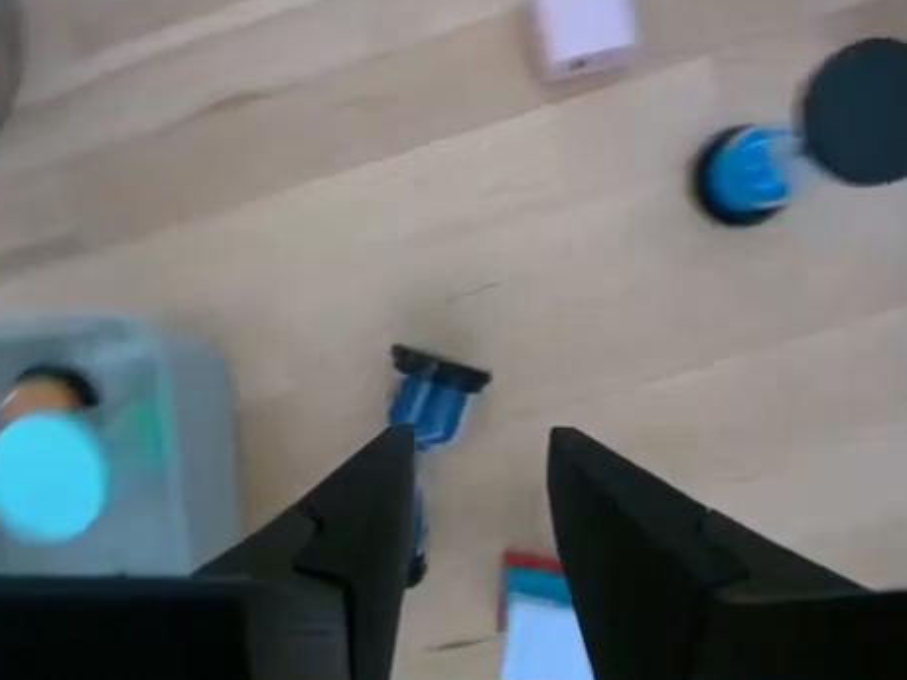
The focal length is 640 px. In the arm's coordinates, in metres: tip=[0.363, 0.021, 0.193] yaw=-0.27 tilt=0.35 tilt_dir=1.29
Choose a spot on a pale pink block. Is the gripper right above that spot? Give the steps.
Pale pink block: at (582, 8)
Where the gripper would land: (443, 383)
Error right in the picture ≈ 0.062 m
Error up in the picture ≈ 0.163 m
Picture right, in the arm's axes = (cos(yaw), sin(yaw)) = (cos(-0.27), sin(-0.27)) = (0.964, -0.267)
Picture up, in the arm's axes = (-sin(yaw), cos(yaw)) = (0.267, 0.964)
Move = error right * picture right + error up * picture up = 0.062 * (0.964, -0.267) + 0.163 * (0.267, 0.964) = (0.103, 0.141) m
Goal = tip + move = (0.363, 0.021) + (0.103, 0.141) = (0.466, 0.162) m
Distance to move = sqrt(0.103^2 + 0.141^2) = 0.175 m
Lined up (within 0.02 m)? 0.175 >= 0.02, so no
